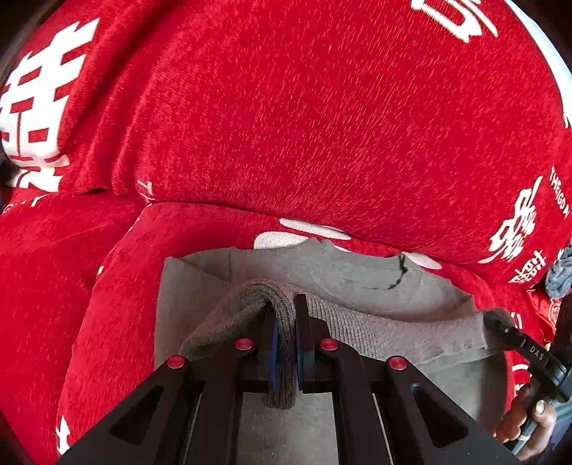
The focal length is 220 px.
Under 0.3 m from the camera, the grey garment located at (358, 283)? Yes.
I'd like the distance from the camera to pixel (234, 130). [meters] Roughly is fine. 0.17
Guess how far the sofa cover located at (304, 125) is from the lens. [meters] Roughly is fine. 0.16
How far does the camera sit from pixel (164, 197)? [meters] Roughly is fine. 0.24
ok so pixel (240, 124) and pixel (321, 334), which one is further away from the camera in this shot pixel (240, 124)
